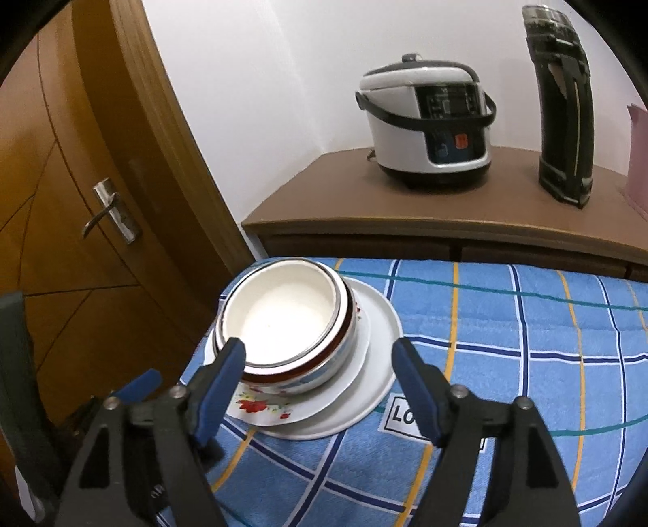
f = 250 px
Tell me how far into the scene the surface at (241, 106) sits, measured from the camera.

Approx. 40.0 centimetres

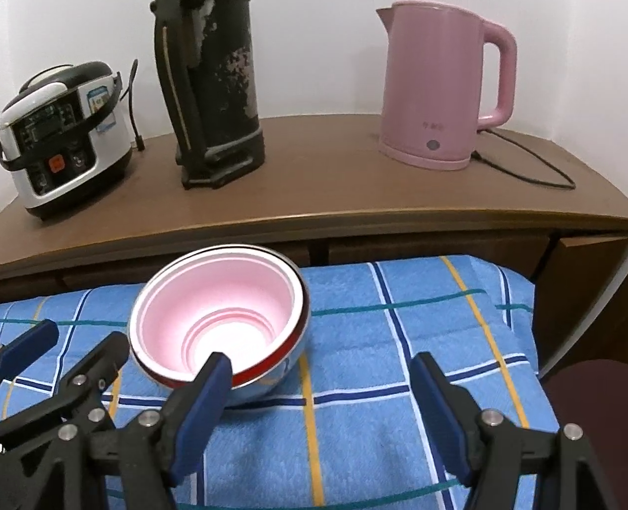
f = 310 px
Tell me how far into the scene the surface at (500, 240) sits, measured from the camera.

Approx. 33.2 centimetres

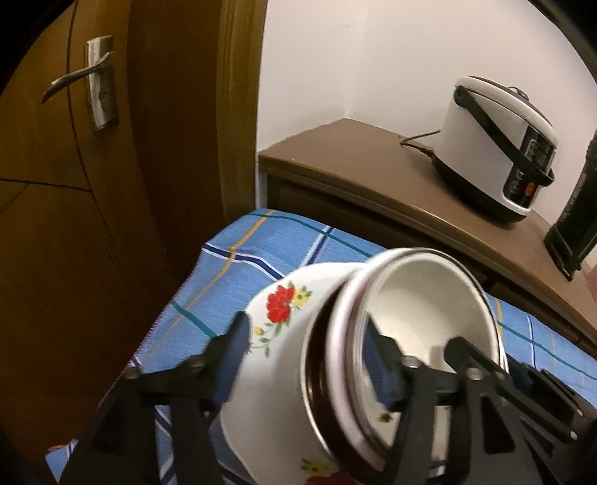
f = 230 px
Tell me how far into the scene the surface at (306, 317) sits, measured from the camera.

Approx. 15.9 centimetres

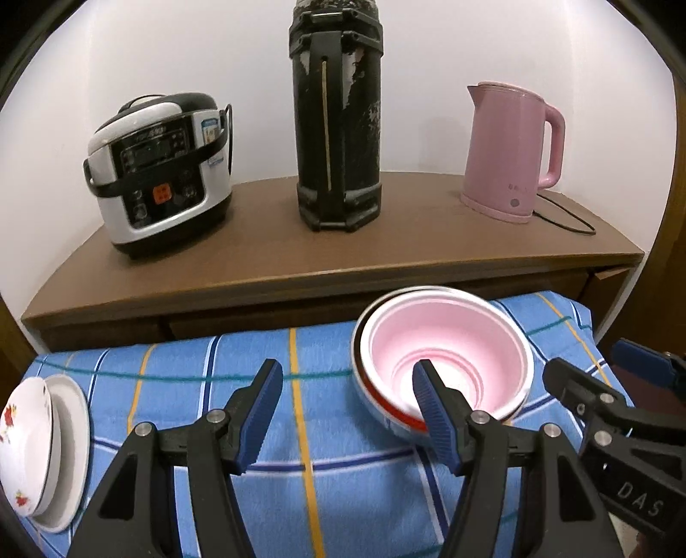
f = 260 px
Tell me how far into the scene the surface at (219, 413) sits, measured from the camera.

Approx. 7.5 centimetres

